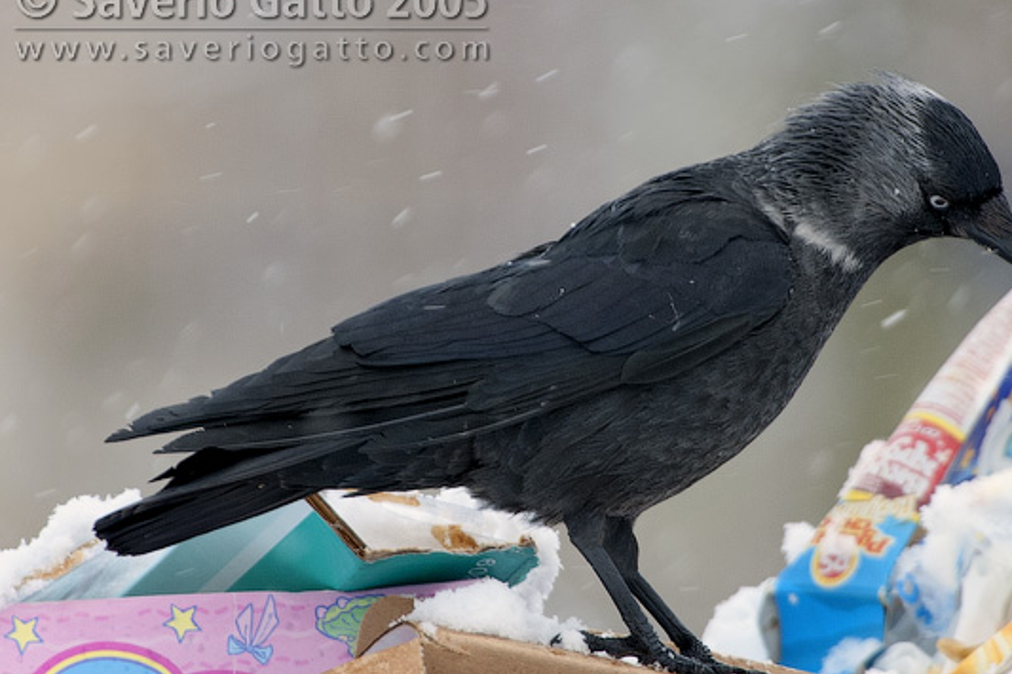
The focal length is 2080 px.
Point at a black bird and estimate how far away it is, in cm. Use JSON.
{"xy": [597, 348], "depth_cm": 67.2}
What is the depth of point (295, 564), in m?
0.650
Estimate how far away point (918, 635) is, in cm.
79.8
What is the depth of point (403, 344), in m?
0.655
